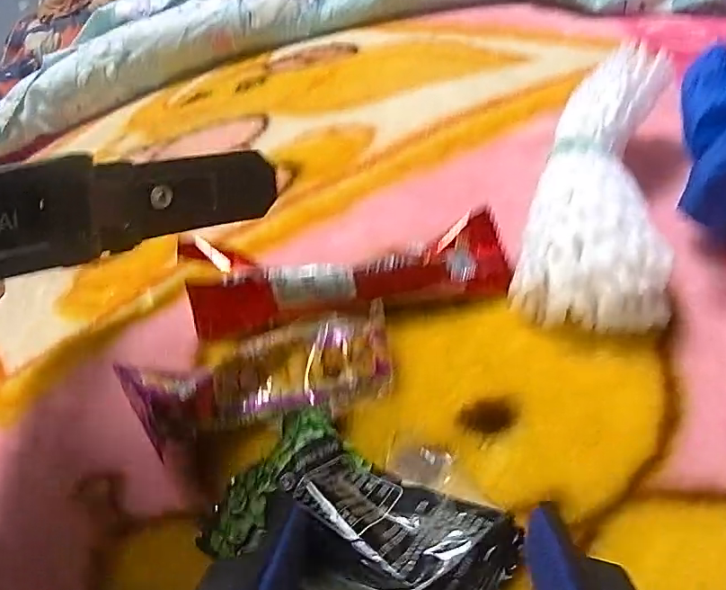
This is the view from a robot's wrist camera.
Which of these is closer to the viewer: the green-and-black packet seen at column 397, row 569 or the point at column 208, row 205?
The green-and-black packet seen at column 397, row 569.
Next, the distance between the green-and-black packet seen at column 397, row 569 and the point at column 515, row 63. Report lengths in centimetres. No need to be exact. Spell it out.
Thirty-one centimetres.
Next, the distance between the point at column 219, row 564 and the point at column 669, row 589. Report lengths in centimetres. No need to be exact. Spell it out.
Ten centimetres.
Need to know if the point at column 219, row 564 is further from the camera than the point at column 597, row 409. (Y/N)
N.
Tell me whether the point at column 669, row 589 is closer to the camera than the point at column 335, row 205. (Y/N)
Y.
